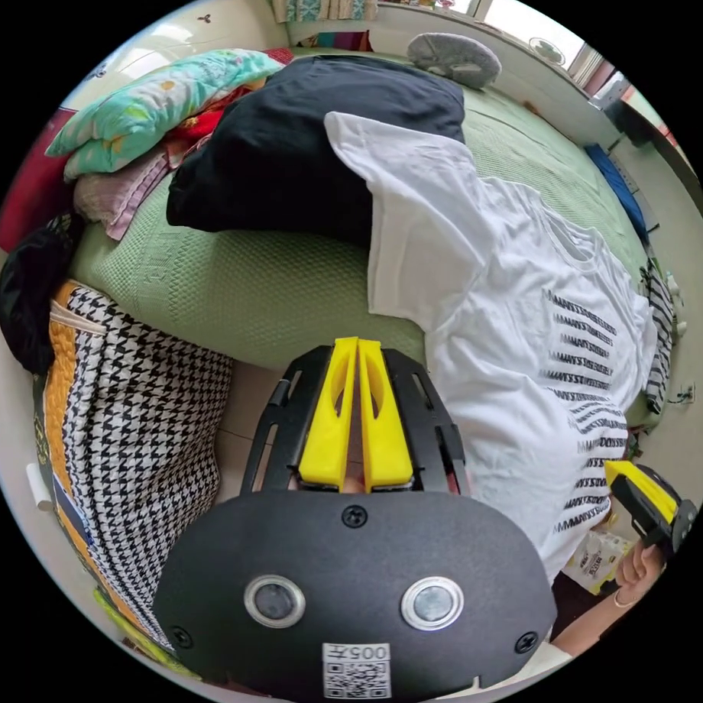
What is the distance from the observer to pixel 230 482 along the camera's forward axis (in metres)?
0.680

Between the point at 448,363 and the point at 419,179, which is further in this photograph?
the point at 448,363

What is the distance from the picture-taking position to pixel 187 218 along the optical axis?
147 millimetres

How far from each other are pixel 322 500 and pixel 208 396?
2.088ft

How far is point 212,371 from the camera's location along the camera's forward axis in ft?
1.825

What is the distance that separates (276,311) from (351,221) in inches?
5.20

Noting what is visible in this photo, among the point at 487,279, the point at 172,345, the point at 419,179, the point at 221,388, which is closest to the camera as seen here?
the point at 419,179

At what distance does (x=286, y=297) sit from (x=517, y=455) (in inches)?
13.05

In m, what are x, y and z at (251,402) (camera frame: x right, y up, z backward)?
(-0.370, -0.186, -0.729)

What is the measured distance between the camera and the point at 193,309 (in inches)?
9.60

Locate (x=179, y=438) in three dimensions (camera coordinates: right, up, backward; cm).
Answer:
(-43.5, -21.8, -41.1)

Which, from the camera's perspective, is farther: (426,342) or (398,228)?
(426,342)

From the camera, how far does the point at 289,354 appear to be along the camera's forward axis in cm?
26.7

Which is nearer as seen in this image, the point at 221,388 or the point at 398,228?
the point at 398,228

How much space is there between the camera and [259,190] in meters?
0.151

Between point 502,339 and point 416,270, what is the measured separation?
0.149 m

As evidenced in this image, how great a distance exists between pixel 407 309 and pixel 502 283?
147mm

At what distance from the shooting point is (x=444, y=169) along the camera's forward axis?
0.169 m

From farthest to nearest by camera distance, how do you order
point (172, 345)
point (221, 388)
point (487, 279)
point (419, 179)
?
1. point (221, 388)
2. point (172, 345)
3. point (487, 279)
4. point (419, 179)

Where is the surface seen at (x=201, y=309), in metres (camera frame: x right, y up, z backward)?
(-0.203, 0.056, -0.245)

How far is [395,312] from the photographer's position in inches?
9.36

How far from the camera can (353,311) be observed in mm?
244

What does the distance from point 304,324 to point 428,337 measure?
0.145m
